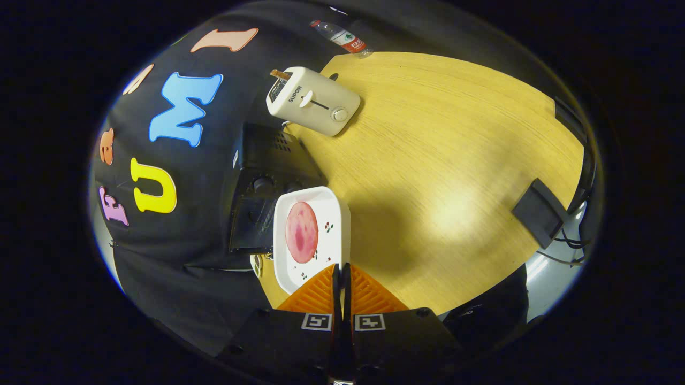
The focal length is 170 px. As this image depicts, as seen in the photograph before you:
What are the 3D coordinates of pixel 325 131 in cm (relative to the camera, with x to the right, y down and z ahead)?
(-4.5, -15.1, 33.2)

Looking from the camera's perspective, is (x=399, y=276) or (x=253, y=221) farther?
(x=253, y=221)

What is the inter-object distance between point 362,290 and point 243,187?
0.887 feet

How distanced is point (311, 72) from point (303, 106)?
0.264 feet

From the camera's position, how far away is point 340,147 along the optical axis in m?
0.378

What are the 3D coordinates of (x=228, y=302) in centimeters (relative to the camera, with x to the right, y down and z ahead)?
(-68.4, 70.7, 59.6)

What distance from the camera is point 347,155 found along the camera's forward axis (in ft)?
1.181

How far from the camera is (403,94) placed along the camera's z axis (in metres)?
0.269

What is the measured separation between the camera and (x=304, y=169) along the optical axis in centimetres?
34.4

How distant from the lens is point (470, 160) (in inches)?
6.84

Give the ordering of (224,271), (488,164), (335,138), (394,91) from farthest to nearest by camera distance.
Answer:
(224,271), (335,138), (394,91), (488,164)

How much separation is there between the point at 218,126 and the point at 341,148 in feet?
1.780

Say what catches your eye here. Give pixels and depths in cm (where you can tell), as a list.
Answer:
- toaster oven (262, 187): 27.1 cm
- ham slice (302, 232)

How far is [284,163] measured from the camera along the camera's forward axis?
31.5cm

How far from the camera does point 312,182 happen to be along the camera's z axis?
34.2cm

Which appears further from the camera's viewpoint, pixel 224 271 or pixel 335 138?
pixel 224 271

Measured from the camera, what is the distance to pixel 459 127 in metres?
0.186

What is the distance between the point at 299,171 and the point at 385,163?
0.536 ft
